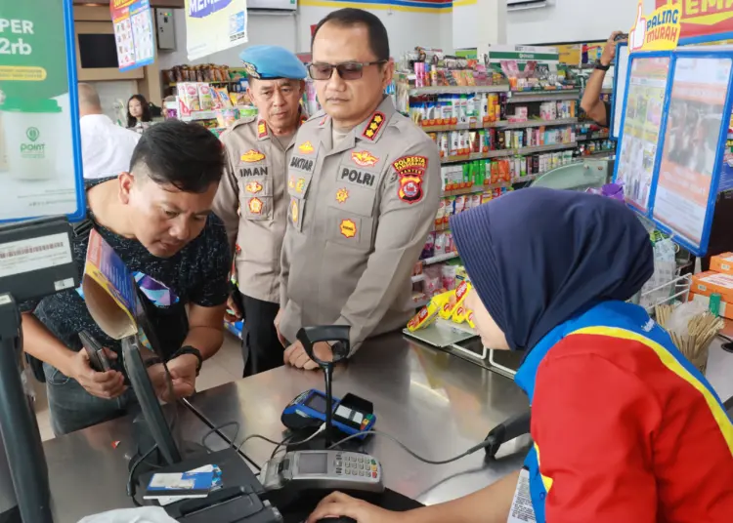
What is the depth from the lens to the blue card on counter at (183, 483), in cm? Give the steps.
Opposite edges: (145, 491), (221, 478)
Actual size across the view ≈ 13.2 cm
Size in the image = √((221 − 145)² + (491 − 478)²) = 77 px
Focal length ≈ 600 px
Distance = focal length × actual size ÷ size in the image = 600 × 13.2 ÷ 77 = 102.9 cm
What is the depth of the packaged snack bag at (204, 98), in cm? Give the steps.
Opposite edges: (204, 82), (207, 110)
Actual size across the view ≈ 23.8 cm
Size in the image = √((207 − 204)² + (110 − 82)²) = 28 px
Distance = focal length × actual size ÷ size in the image = 600 × 23.8 ÷ 28 = 510.0 cm
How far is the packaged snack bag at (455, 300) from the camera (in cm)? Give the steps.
Opposite edges: (468, 281), (461, 320)
Actual size across the view ≈ 12.7 cm
Size in the image = √((468 − 461)² + (320 − 281)²) = 40 px
Distance = focal length × actual size ÷ size in the image = 600 × 12.7 ÷ 40 = 190.5 cm
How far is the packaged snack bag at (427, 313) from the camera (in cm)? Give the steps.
Opposite edges: (451, 290), (410, 332)
Actual size across the view ≈ 18.8 cm
Size in the image = √((451 − 410)² + (332 − 290)²) = 59 px
Distance = focal length × actual size ÷ size in the image = 600 × 18.8 ÷ 59 = 191.2 cm
